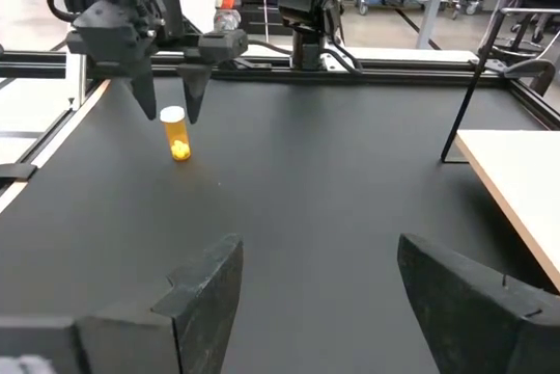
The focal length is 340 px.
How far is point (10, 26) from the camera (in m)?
3.071
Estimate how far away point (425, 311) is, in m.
0.089
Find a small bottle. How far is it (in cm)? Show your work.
Location: (172, 114)
Opposite edges: (171, 106), (179, 160)
Apparent size = √((179 - 171)² + (160 - 106)²) = 55 px
True size ≈ 6.5 cm
Distance = focal length · true size / apparent size = 340 · 6.5 / 55 = 40.2 cm
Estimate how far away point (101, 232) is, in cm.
32.8
